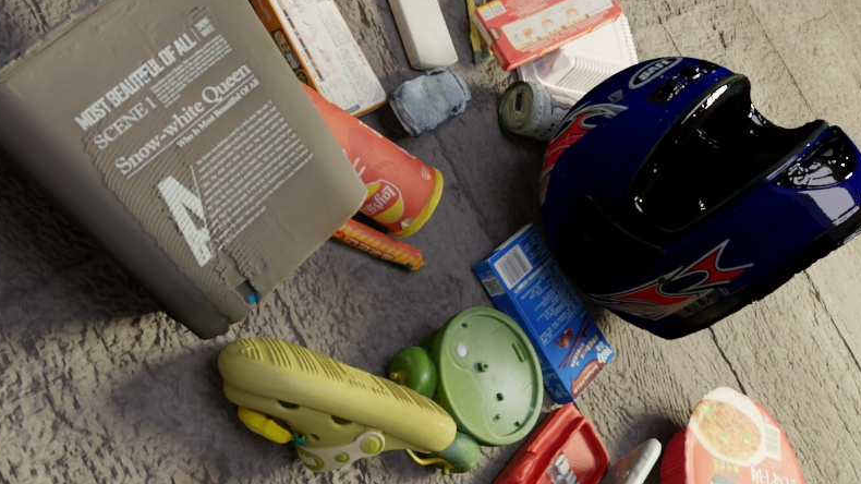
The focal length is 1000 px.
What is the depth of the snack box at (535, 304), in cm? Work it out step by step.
Opposite edges: (501, 244), (589, 384)
Real span parallel to the image plane: about 16.2 cm
Span in the image = sqrt((589 - 501)^2 + (384 - 244)^2) = 165 px
Distance = focal length * real span / span in the image = 1000 * 16.2 / 165 = 98.2 cm
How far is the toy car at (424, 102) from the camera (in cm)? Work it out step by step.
Opposite edges: (396, 118), (464, 80)
Real span parallel to the image plane: about 7.7 cm
Span in the image = sqrt((464 - 396)^2 + (118 - 80)^2) = 78 px
Distance = focal length * real span / span in the image = 1000 * 7.7 / 78 = 98.7 cm
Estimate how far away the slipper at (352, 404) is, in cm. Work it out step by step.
Opposite edges: (217, 356), (449, 445)
Real span parallel to the image plane: about 18.5 cm
Span in the image = sqrt((449 - 217)^2 + (445 - 356)^2) = 248 px
Distance = focal length * real span / span in the image = 1000 * 18.5 / 248 = 74.6 cm
